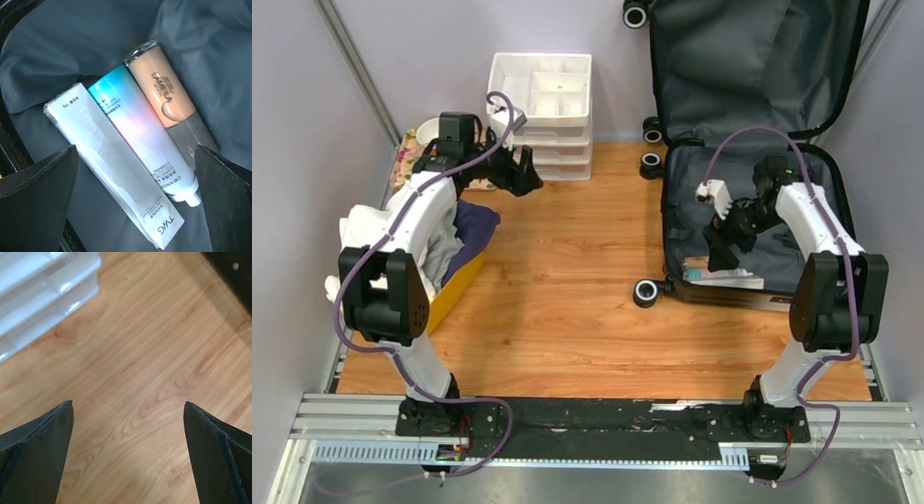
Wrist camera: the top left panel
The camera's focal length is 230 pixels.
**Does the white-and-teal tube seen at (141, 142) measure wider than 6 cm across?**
No

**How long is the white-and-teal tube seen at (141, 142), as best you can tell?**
13.0 cm, roughly.

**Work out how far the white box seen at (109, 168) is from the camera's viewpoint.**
I'd estimate 18.9 cm.

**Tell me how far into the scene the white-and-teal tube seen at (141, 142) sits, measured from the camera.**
Roughly 19.7 cm from the viewpoint.

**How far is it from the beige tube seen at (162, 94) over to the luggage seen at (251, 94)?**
roughly 7.7 cm

